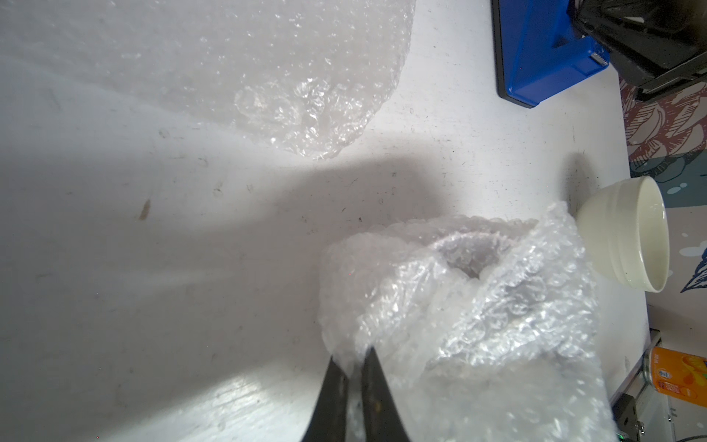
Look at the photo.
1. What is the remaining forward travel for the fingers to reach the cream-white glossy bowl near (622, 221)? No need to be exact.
155 mm
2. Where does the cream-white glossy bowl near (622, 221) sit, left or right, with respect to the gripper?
right
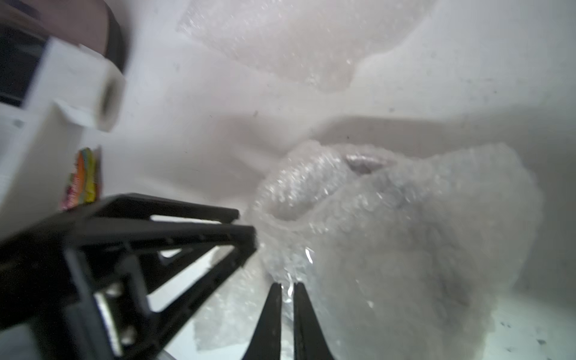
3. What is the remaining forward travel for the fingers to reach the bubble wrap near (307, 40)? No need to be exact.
184 mm
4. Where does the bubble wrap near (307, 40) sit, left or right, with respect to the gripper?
right
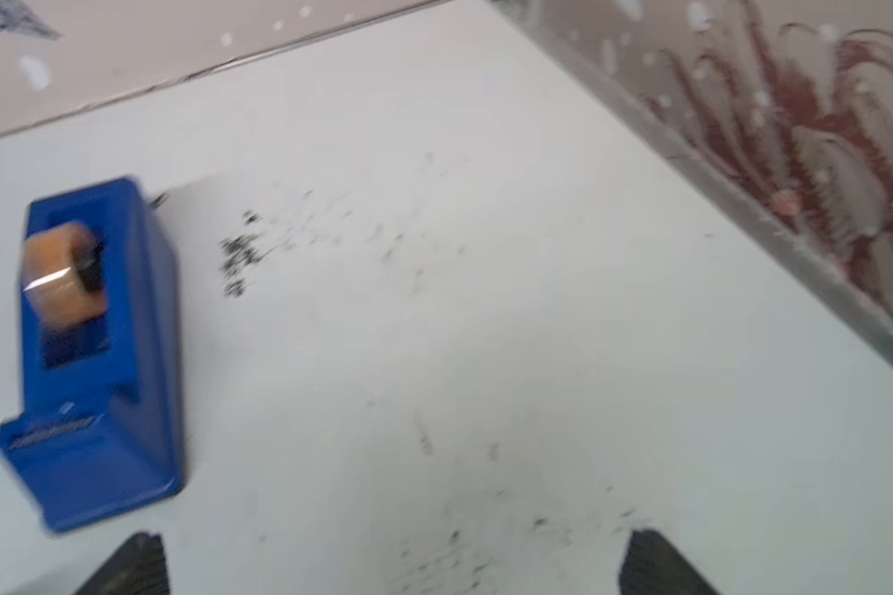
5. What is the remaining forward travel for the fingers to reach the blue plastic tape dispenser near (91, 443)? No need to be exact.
113 mm
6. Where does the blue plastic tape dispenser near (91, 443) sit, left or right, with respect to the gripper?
left
